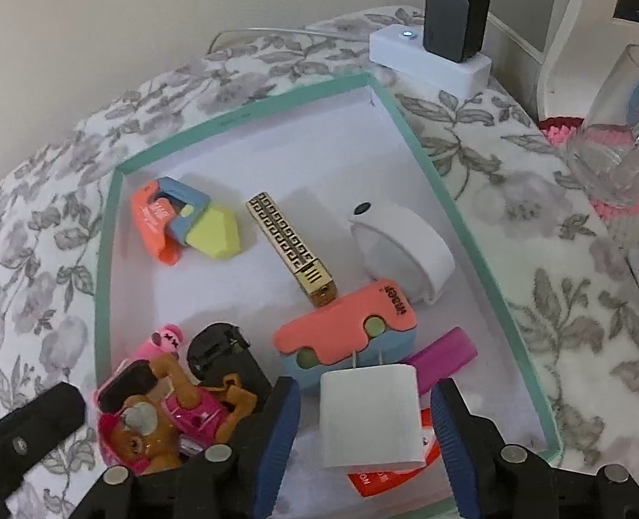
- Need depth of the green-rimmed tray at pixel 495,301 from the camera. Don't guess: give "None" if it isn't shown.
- 0.164 meters
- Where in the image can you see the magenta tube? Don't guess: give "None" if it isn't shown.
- 443,353
